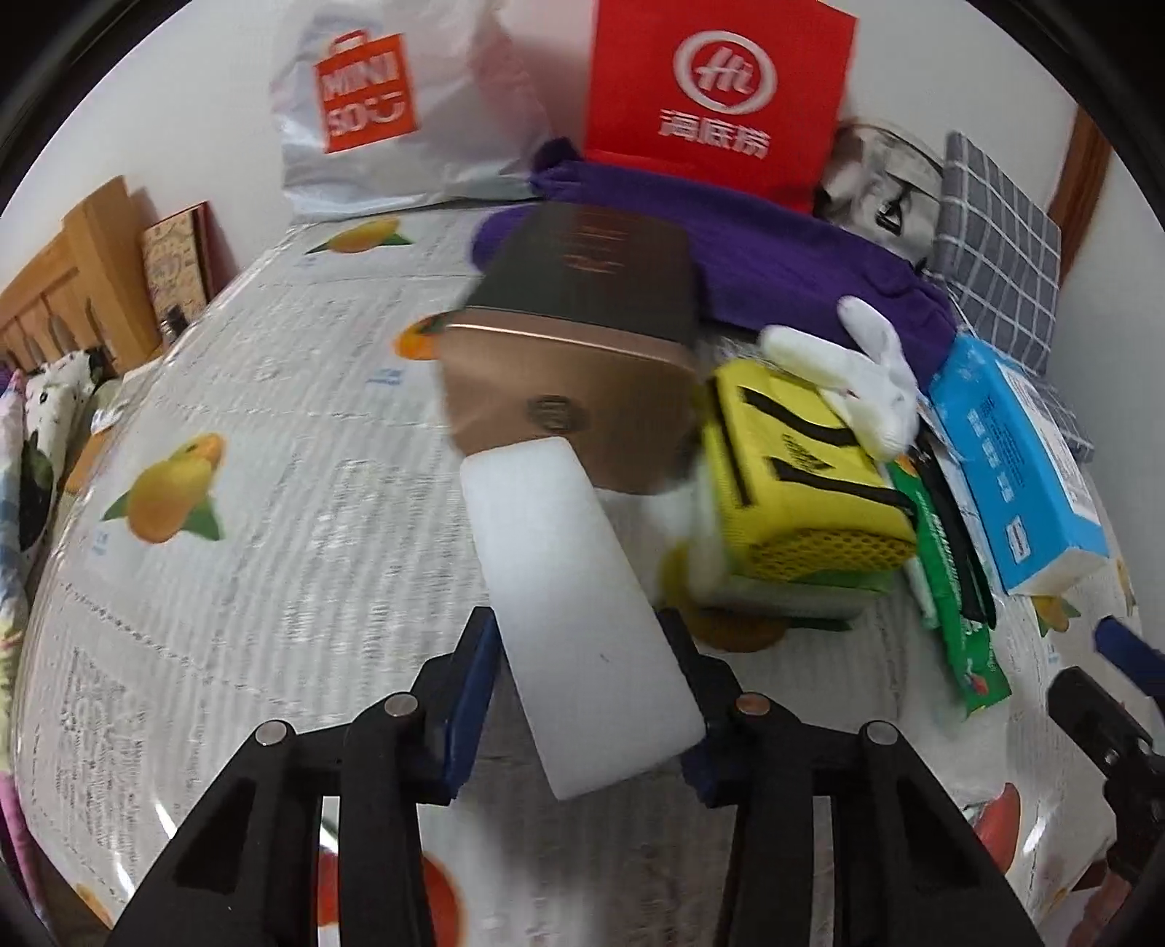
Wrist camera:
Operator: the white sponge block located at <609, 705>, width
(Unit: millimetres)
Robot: The breadth of the white sponge block located at <609, 705> is about 29 millimetres.
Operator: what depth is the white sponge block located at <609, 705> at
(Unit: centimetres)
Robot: The depth of the white sponge block located at <609, 705> is 7.4 centimetres.
